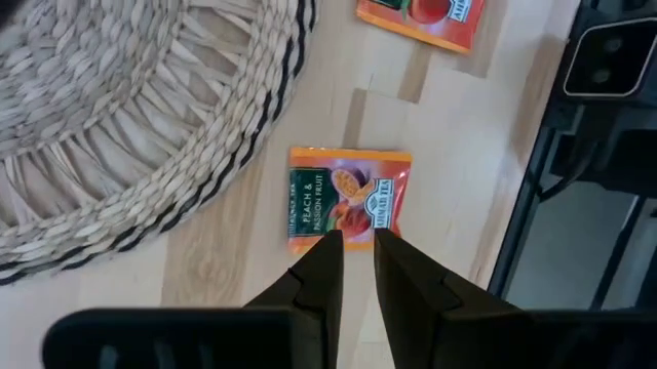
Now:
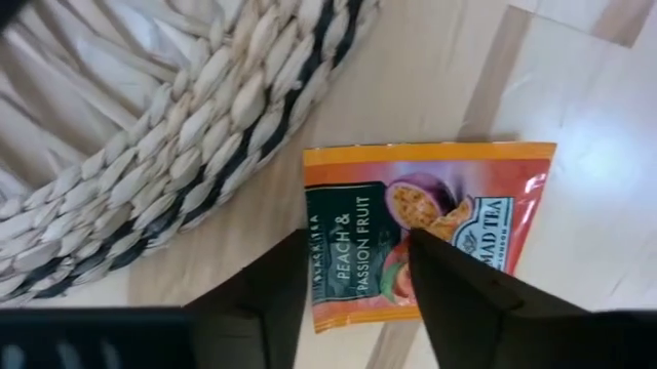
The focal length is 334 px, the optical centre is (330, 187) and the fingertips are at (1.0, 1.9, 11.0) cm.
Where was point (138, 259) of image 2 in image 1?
[176, 225]
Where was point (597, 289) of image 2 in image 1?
[439, 229]
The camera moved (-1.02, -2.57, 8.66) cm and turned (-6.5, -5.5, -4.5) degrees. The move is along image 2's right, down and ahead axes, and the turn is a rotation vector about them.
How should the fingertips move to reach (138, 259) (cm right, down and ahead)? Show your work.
Same point in image 1: (176, 225)
Lens distortion: small
Corrected for the turn = (176, 225) rotated by (6.5, 5.5, 4.5) degrees = (213, 176)
Parallax in y = 176 − 259 = -83 px
Pixels from centre = 176 − 187 = -11 px
Depth = (focal length × move down − pixels from centre × move ahead) ÷ parallax = (334 × (-2.57) − (-11) × 8.66) ÷ (-83) = (-858.38 − (-95.26)) ÷ (-83) = -763.12 ÷ (-83) = 9.2 cm
Right of the camera = (x − centre x) × depth ÷ focal length = (138 − 330) × 9.2 ÷ 334 = -5.3 cm
Down from the camera = (y − centre y) × depth ÷ focal length = (259 − 187) × 9.2 ÷ 334 = 2.0 cm
Offset = (right, down, depth) − fingertips = (-5.3, 2.0, 9.2) − (1.0, 1.9, 11.0) = (-6.3, 0.1, -1.8) cm
Between the fingers? no
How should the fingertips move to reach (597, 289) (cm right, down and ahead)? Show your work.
Same point in image 1: (439, 229)
Lens distortion: small
Corrected for the turn = (439, 229) rotated by (6.5, 5.5, 4.5) degrees = (472, 202)
Parallax in x = 472 − 597 = -125 px
Pixels from centre = 472 − 330 = 142 px
Depth = (focal length × move right − pixels from centre × move ahead) ÷ parallax = (334 × (-1.02) − 142 × 8.66) ÷ (-125) = (-340.68 − 1229.72) ÷ (-125) = -1570.4 ÷ (-125) = 12.6 cm
Right of the camera = (x − centre x) × depth ÷ focal length = (597 − 330) × 12.6 ÷ 334 = 10.1 cm
Down from the camera = (y − centre y) × depth ÷ focal length = (289 − 187) × 12.6 ÷ 334 = 3.8 cm
Offset = (right, down, depth) − fingertips = (10.1, 3.8, 12.6) − (1.0, 1.9, 11.0) = (9.1, 1.9, 1.6) cm
Between the fingers? no
